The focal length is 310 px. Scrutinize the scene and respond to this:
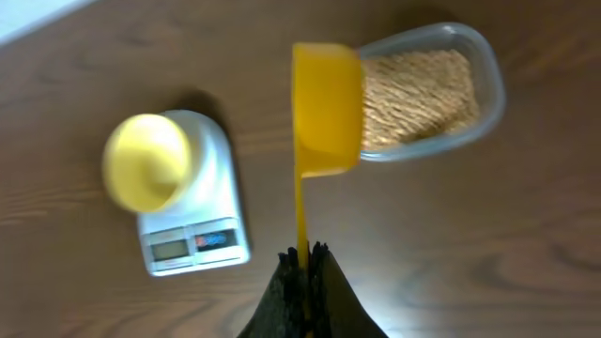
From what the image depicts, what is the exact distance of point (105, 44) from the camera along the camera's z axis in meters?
0.50

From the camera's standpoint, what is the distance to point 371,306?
0.36 meters

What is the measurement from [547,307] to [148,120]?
19.38 inches

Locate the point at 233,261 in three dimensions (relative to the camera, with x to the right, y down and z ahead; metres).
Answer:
(-0.084, 0.123, 0.398)

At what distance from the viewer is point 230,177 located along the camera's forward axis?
0.40 metres

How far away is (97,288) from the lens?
18.48 inches

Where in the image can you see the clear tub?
(441, 93)

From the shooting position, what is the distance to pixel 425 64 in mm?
325

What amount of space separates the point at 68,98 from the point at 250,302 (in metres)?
0.46

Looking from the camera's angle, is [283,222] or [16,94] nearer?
[283,222]

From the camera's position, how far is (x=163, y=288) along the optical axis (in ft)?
1.44

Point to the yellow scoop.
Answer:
[326,108]

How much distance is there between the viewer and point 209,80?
1.456 feet

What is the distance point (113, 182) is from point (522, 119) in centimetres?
48.8

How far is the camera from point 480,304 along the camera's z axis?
0.33 meters

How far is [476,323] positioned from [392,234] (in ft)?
0.42

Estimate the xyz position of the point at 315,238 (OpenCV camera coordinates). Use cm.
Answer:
(2.3, 9.1, 38.7)

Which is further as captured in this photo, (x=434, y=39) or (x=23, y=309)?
(x=23, y=309)

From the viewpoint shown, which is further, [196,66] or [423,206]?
[196,66]
